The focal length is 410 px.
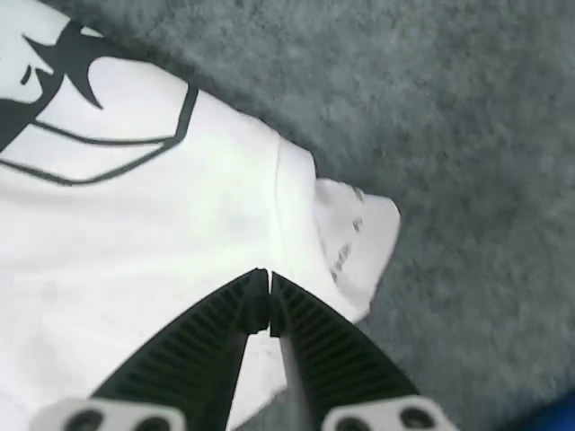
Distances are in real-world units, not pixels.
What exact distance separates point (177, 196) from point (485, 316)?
0.569 feet

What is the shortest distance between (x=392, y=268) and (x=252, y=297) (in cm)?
11.4

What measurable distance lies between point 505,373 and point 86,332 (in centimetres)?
22.3

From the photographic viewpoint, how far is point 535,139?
0.209 m

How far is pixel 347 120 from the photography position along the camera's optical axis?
0.653 feet

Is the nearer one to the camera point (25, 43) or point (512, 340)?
point (25, 43)

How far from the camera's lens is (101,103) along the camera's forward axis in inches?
7.00

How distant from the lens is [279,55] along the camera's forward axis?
0.191 metres

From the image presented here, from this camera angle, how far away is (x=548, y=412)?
0.232 m

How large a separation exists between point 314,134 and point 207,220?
6.6 centimetres

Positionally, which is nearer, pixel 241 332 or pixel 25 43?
pixel 241 332

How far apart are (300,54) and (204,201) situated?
0.272 ft

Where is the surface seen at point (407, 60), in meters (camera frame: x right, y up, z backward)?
(0.059, 0.073, -0.197)

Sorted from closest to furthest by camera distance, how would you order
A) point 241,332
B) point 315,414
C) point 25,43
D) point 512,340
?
1. point 315,414
2. point 241,332
3. point 25,43
4. point 512,340

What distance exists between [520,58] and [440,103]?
0.149 ft

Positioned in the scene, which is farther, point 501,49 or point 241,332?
point 501,49

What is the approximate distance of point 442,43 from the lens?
197 millimetres

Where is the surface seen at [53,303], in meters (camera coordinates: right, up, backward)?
(-0.110, -0.044, -0.196)

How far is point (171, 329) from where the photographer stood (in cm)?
10.0

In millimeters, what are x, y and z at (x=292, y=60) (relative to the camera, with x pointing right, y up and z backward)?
(4, 71, -192)

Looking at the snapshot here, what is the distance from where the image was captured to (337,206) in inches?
7.70

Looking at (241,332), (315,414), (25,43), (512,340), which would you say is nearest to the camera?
(315,414)

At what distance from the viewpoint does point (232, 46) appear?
18.9 centimetres
